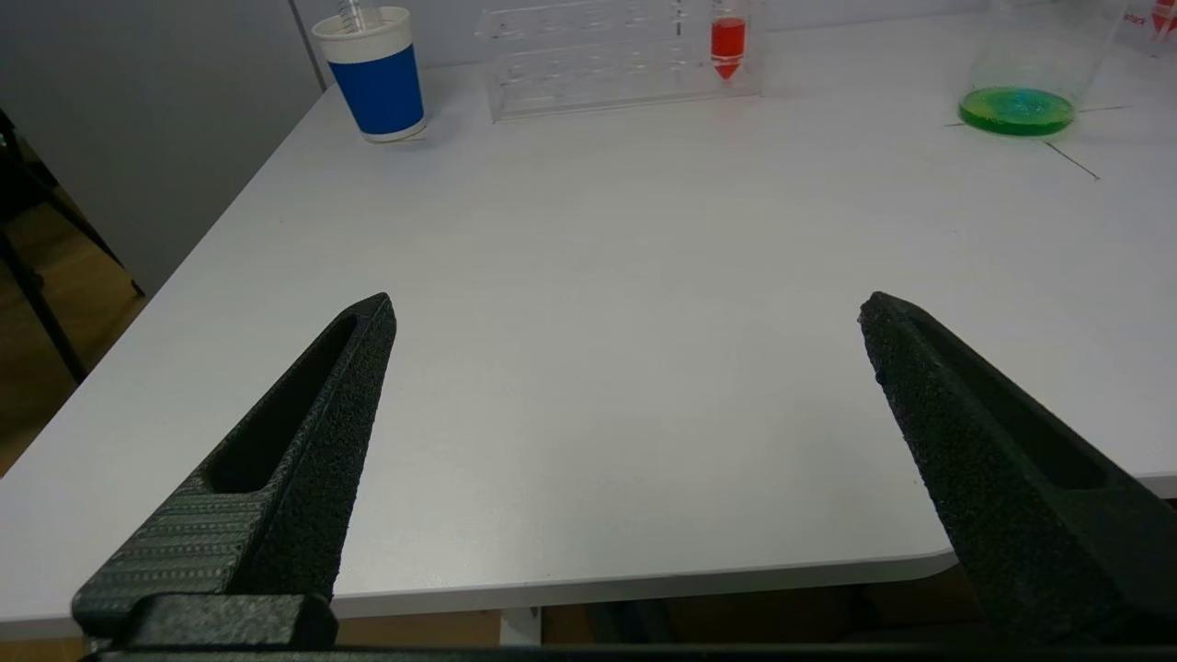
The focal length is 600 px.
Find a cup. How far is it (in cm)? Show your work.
Pixel: (370, 56)
Endpoints: (337, 83), (417, 68)
Size in the image = sqrt((417 - 337)**2 + (83 - 68)**2) = 81 px
Actual size ~ 6.6 cm
Depth = focal length * actual size / size in the image = 600 * 6.6 / 81 = 48.9 cm
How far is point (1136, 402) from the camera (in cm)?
24.9
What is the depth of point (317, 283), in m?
0.378
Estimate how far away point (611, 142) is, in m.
0.477
